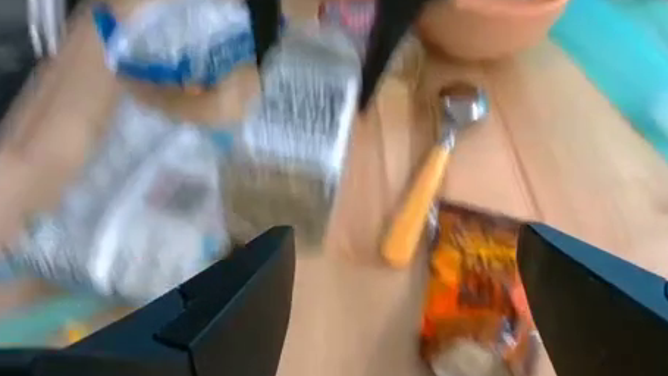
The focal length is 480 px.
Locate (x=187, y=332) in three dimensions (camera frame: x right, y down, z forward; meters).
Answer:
(-0.019, 0.019, 0.064)

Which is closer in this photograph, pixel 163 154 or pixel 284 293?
pixel 284 293

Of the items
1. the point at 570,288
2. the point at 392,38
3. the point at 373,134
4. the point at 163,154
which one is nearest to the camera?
the point at 570,288

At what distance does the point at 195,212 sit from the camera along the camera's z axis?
10.12 inches

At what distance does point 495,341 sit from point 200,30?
0.304m

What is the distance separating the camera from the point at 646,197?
319 mm

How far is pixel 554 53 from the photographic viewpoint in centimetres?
42.5

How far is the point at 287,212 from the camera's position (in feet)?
0.676

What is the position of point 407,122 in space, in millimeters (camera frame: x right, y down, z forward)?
(57, -51, 367)

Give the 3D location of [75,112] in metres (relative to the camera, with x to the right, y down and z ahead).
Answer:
(-0.195, -0.058, 0.375)

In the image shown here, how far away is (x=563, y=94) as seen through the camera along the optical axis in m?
0.389

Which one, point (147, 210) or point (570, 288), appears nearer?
point (570, 288)

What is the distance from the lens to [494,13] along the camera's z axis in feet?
1.120

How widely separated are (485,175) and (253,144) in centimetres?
19.9

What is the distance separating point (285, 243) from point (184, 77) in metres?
0.288

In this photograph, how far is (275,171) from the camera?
7.44 inches

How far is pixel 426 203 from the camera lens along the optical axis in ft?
1.018

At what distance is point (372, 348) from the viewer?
10.15 inches

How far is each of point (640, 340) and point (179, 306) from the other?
65 mm

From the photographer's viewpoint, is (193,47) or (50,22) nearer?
(193,47)

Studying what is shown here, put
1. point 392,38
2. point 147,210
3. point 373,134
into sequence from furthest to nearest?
point 373,134
point 147,210
point 392,38

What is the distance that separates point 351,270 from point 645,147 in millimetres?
252

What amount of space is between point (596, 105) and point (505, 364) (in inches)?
10.35
